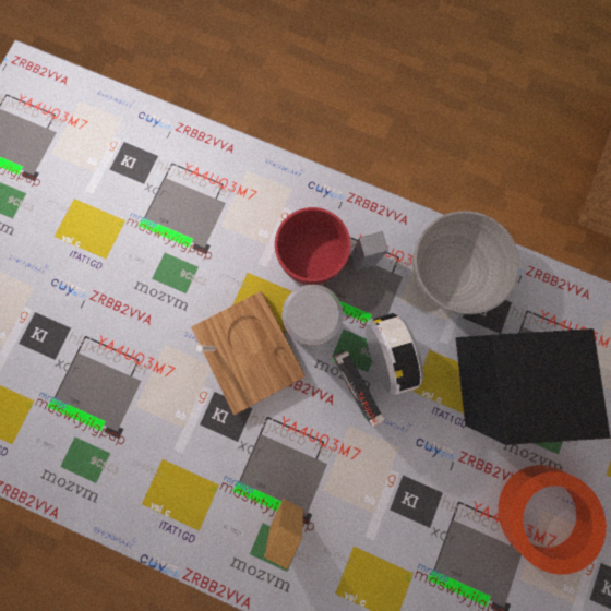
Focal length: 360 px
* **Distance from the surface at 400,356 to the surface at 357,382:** 0.058 m
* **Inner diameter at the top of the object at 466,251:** 0.113 m
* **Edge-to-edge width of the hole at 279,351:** 0.013 m
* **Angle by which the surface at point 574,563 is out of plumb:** 88 degrees
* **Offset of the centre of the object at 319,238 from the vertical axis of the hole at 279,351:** 0.127 m
